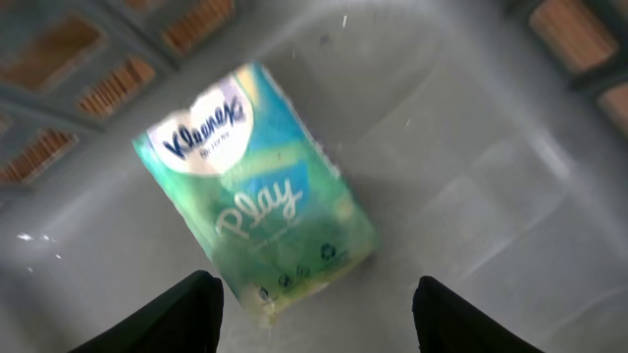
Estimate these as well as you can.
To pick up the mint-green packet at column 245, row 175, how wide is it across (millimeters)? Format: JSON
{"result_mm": 48}
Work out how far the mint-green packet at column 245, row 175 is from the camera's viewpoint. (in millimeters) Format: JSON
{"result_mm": 99}
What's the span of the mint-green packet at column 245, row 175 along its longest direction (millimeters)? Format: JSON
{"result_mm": 72}
